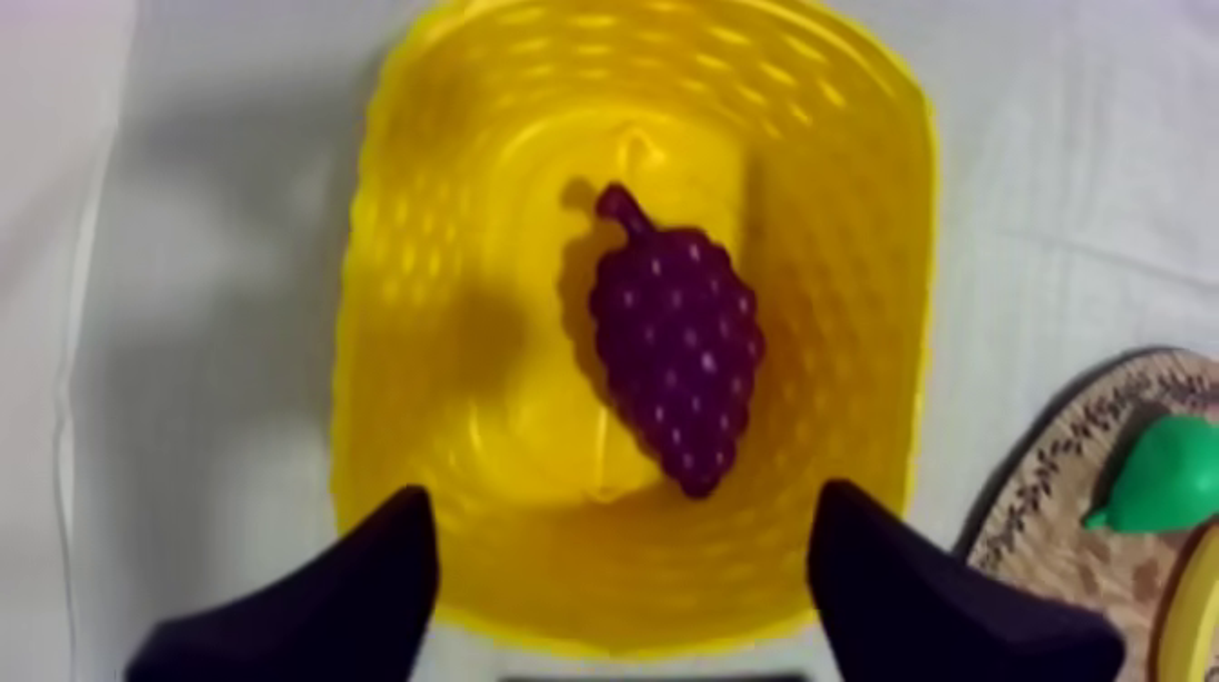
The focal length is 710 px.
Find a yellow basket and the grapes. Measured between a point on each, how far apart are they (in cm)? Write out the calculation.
Yellow basket: at (419, 272), depth ~ 26.6 cm
Grapes: at (675, 360), depth ~ 26.6 cm
Difference across the image ~ 10.4 cm
Depth difference = 26.6 - 26.6 = 0.0 cm
Straight-line distance = sqrt(difference across the image**2 + depth difference**2) = sqrt(10.4**2 + 0.0**2) = 10.4 cm
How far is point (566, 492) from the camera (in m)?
0.323
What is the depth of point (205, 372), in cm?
31.8
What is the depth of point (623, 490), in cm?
32.5
